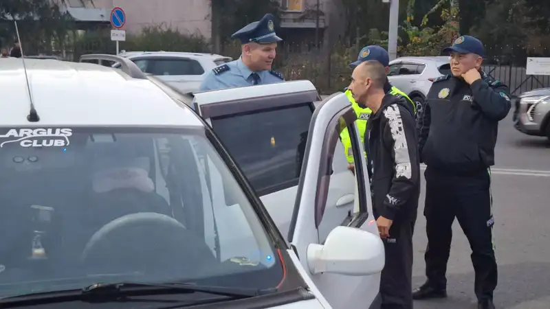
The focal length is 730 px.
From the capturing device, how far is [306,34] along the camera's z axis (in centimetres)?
4747

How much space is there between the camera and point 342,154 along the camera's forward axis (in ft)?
11.7

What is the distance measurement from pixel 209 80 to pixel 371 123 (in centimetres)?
103

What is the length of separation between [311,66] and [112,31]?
31.5ft

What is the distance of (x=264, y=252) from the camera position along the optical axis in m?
2.40

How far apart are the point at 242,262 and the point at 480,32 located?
121ft

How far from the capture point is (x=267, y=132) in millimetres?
3484

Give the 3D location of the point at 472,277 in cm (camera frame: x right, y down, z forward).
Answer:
(159, 99, 591)

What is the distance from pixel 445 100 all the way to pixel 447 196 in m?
0.66

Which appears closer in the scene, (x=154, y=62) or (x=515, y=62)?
(x=154, y=62)

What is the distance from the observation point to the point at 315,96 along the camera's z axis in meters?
3.74

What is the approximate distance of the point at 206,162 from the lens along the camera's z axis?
8.61ft

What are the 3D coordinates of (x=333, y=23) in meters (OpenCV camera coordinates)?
(3.64, -8.26, 46.06)

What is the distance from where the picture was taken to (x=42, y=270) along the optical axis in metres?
2.22

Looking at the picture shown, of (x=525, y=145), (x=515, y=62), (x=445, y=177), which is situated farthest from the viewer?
(x=515, y=62)

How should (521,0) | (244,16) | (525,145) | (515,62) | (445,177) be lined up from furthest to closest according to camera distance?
(244,16)
(521,0)
(515,62)
(525,145)
(445,177)

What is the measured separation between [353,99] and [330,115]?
8.21 feet

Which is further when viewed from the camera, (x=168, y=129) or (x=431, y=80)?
(x=431, y=80)

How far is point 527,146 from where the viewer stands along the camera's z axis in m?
13.7

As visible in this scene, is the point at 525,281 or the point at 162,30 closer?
the point at 525,281

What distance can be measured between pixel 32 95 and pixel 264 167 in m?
1.20

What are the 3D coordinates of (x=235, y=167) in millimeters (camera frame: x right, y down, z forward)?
(-142, 48, 2639)

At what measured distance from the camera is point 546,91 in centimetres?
1352
